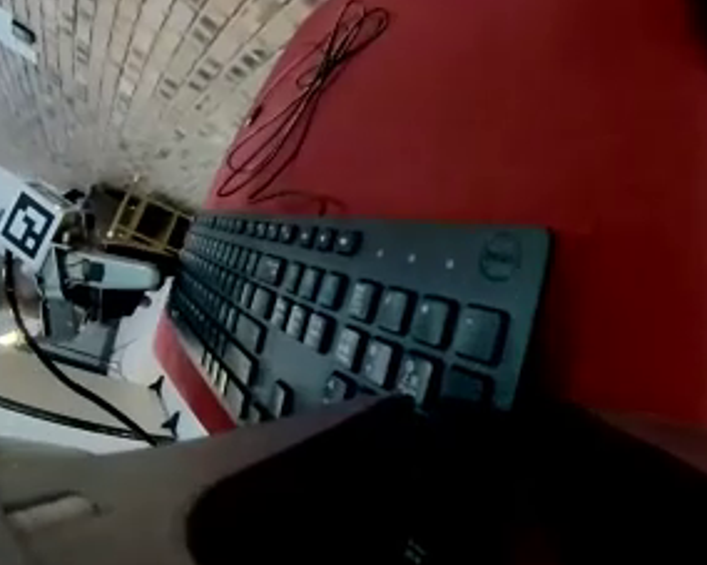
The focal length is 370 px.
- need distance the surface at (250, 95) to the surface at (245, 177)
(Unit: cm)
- Around 67.9 cm.
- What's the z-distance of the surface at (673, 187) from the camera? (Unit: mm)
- Maybe 86 mm.
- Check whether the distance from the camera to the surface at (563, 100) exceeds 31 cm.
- No
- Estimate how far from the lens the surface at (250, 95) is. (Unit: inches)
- The camera is 38.8 in from the surface at (250, 95).
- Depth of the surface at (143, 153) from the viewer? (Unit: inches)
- I'd say 71.0 in.
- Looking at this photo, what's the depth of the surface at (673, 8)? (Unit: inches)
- Estimated at 3.6 in.
